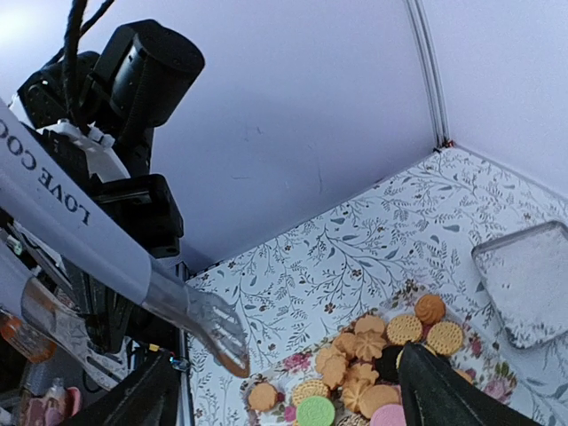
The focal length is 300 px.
1. Is the robot's gripper left of the golden cookie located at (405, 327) in this frame? True or false?
True.
2. In the photo, do the fingertips sit to the right or to the left of the floral tray located at (493, 376)?
Left.
